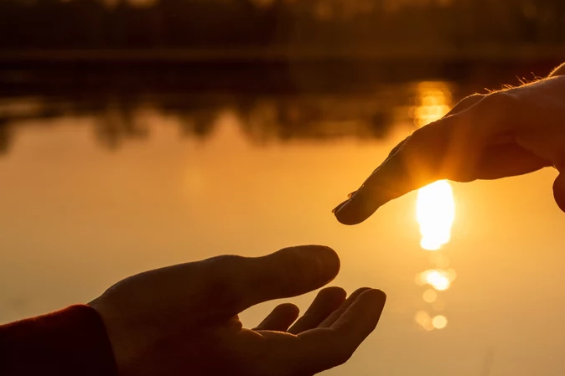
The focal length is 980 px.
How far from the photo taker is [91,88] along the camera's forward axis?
46621mm

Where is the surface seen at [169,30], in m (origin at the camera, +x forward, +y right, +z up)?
(42.27, -4.83, 6.76)

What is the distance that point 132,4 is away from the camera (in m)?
37.0

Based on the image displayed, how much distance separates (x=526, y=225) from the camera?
13985mm

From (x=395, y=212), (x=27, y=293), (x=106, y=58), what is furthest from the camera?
(x=106, y=58)

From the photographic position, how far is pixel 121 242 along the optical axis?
507 inches

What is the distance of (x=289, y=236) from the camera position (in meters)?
12.8

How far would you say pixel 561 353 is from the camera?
8087 millimetres

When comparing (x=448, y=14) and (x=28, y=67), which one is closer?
(x=448, y=14)

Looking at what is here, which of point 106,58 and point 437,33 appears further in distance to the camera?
point 106,58

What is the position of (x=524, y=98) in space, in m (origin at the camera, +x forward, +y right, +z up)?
(1.58, 0.39, 0.15)

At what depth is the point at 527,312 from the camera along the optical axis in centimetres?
944

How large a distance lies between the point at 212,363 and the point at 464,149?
0.63m

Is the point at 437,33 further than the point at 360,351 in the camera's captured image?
Yes

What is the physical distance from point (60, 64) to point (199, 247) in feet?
142

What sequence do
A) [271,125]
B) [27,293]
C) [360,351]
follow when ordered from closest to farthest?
1. [360,351]
2. [27,293]
3. [271,125]

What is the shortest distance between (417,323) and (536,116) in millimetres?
8331

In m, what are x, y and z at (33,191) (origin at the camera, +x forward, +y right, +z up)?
(16.85, -4.23, -0.06)

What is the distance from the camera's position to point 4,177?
18.5 metres

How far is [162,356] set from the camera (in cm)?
178

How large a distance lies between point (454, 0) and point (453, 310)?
100 feet

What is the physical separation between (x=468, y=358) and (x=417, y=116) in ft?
61.6

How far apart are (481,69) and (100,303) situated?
5099 centimetres
